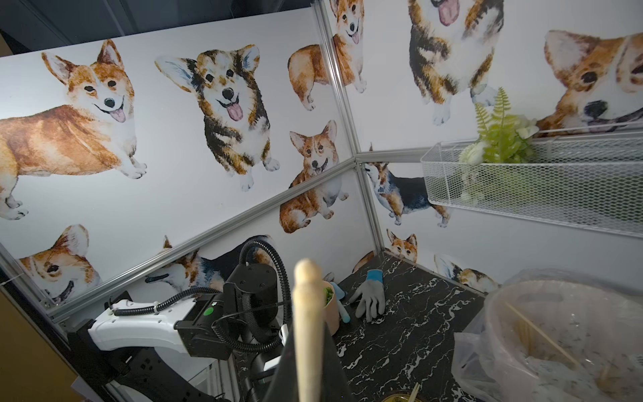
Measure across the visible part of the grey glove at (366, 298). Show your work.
Physical span: about 15.0 cm
Edge pixels: (365, 280), (369, 322)
Apparent span = sqrt((369 - 365)^2 + (322 - 280)^2) = 42 px
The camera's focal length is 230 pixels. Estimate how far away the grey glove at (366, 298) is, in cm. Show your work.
Distance = focal length * physical span / apparent span = 230 * 15.0 / 42 = 82.1 cm
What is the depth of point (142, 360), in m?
0.428
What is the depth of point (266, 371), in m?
0.278
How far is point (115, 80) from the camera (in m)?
0.568
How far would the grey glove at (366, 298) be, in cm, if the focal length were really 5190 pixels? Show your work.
Distance = focal length * physical span / apparent span = 5190 * 15.0 / 42 = 1853.6 cm
